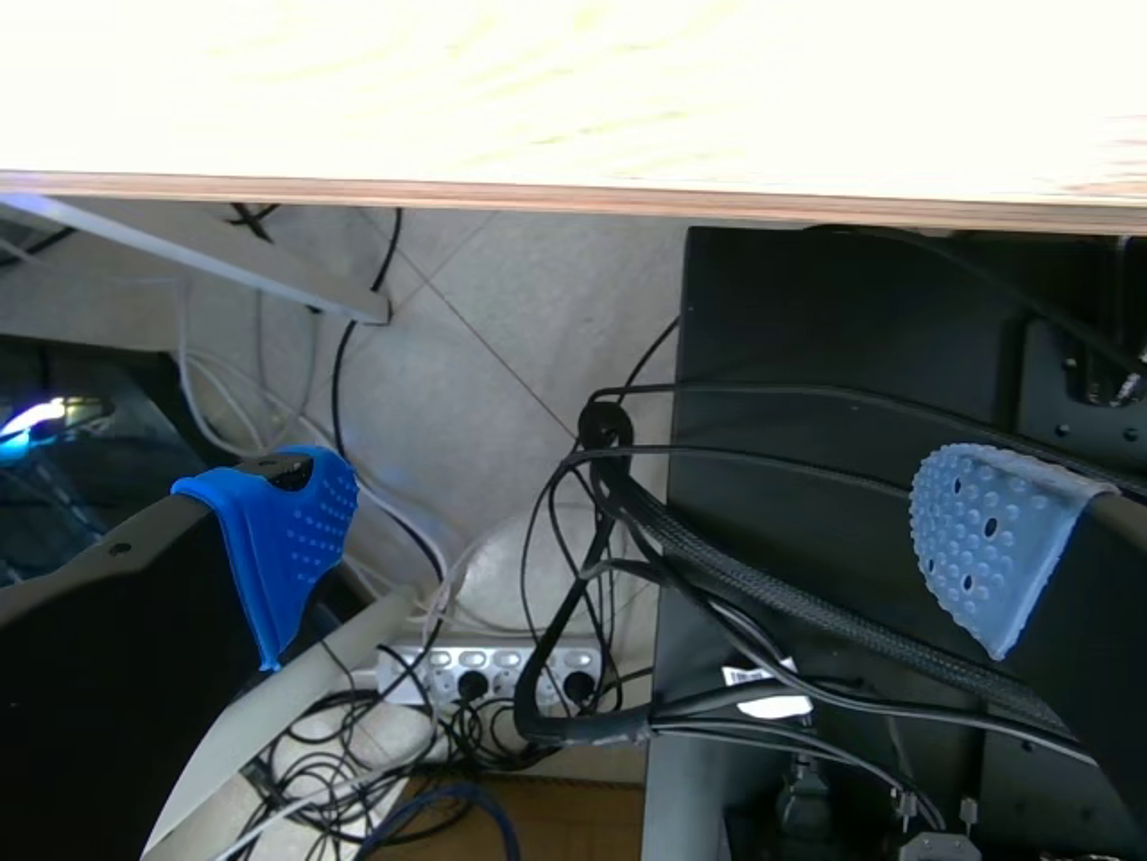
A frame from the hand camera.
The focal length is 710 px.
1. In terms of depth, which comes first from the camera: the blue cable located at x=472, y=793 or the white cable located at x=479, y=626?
The blue cable.
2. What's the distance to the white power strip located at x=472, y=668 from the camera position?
Approx. 84.1 cm.
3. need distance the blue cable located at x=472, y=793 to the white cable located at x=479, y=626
Approx. 20.7 cm.
